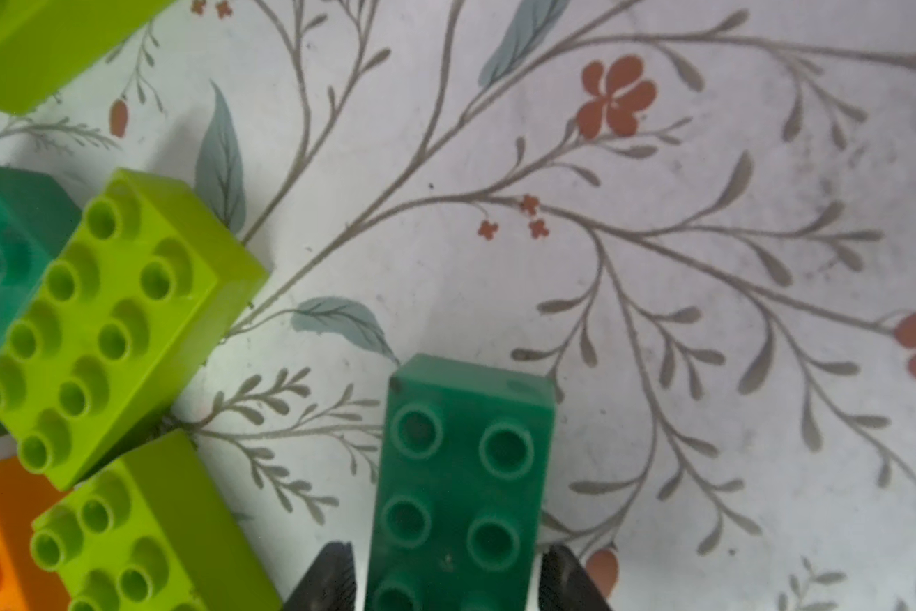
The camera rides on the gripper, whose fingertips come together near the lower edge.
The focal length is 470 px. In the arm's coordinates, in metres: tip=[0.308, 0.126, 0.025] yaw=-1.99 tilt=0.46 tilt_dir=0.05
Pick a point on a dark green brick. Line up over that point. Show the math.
Dark green brick: pixel (460, 527)
Spot straight below the gripper: (449, 575)
Error right in the picture ~ 0.004 m
Error up in the picture ~ 0.014 m
Picture right, in the arm's axes = (cos(yaw), sin(yaw)) = (cos(-1.99), sin(-1.99)) = (-0.407, -0.913)
Picture up, in the arm's axes = (-sin(yaw), cos(yaw)) = (0.913, -0.407)
Move = error right * picture right + error up * picture up = 0.004 * (-0.407, -0.913) + 0.014 * (0.913, -0.407) = (0.011, -0.009) m
Goal = tip + move = (0.308, 0.126) + (0.011, -0.009) = (0.319, 0.117) m
Length of the move = sqrt(0.011**2 + (-0.009)**2) = 0.014 m
Lined up to begin with (within 0.02 m)? 0.014 < 0.02, so yes
